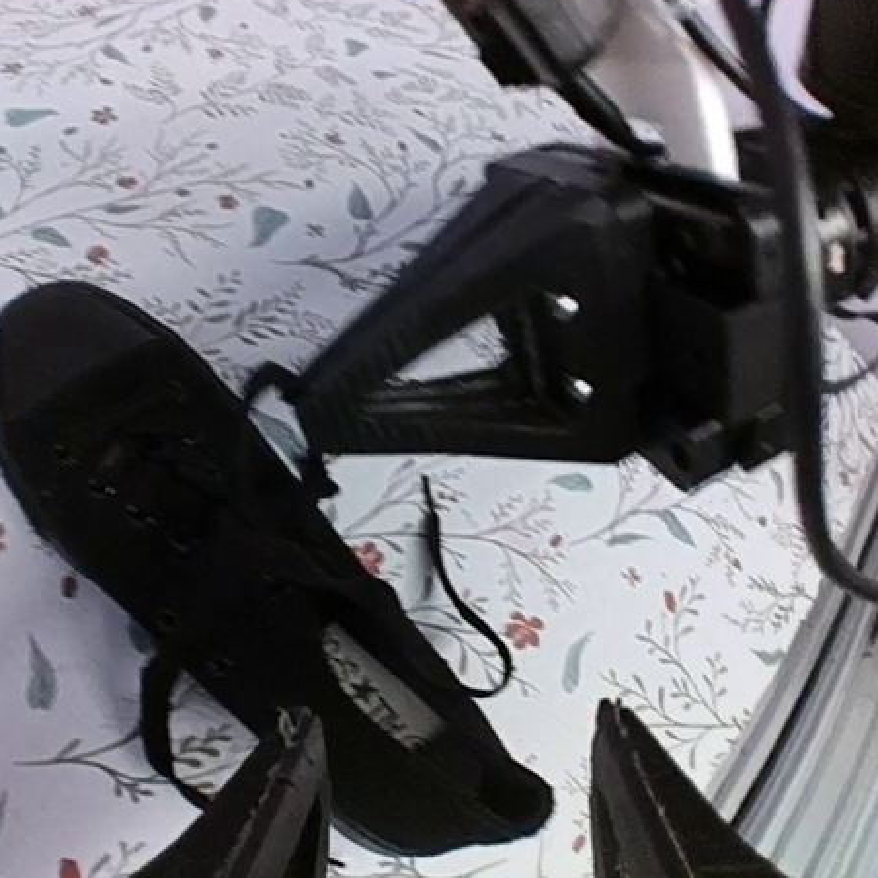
The floral cloth at (221, 135) is located 0.356 m from the end effector's fingertips.
For the fingers to line up with the shoe at (135, 459), the hand should shift 0.101 m to the left.
The approach-axis offset between the TCP and the shoe at (135, 459) is 0.102 m.
